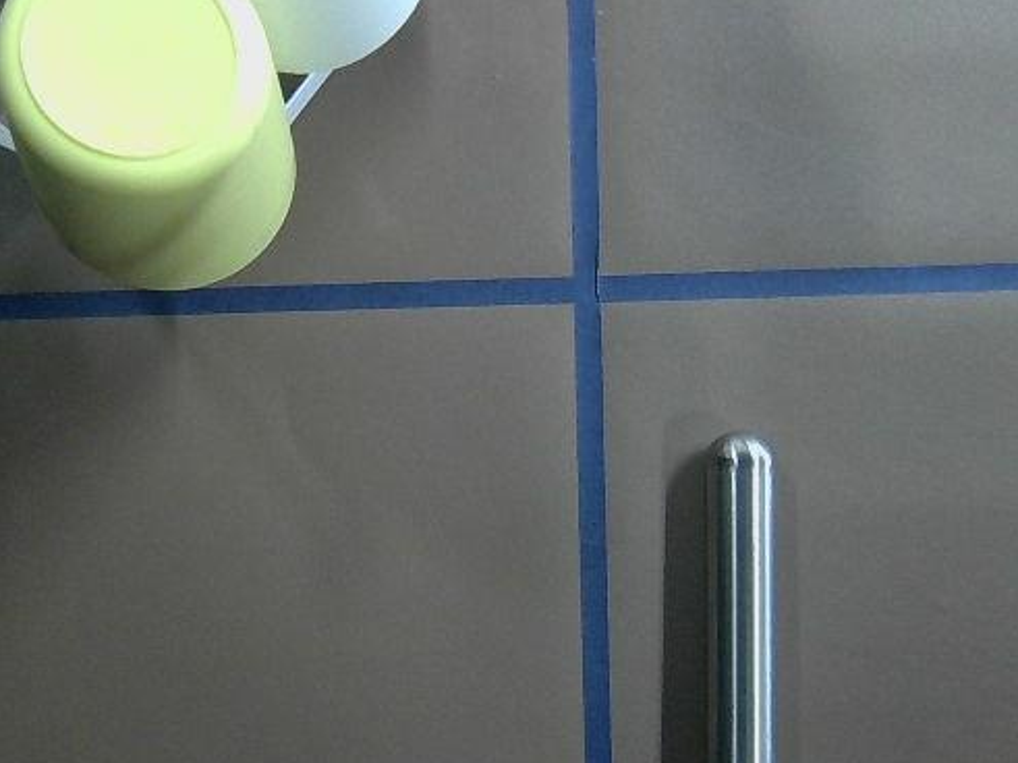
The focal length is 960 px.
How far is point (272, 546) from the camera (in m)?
0.358
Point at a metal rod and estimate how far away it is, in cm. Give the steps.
Pixel: (741, 504)
Endpoints: (711, 660), (773, 660)
Size in pixels = 773 − 711 = 62 px
True size ≈ 2.1 cm
Depth = focal length × true size / size in pixels = 960 × 2.1 / 62 = 32.5 cm
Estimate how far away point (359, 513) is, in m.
0.356
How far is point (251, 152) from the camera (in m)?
0.214
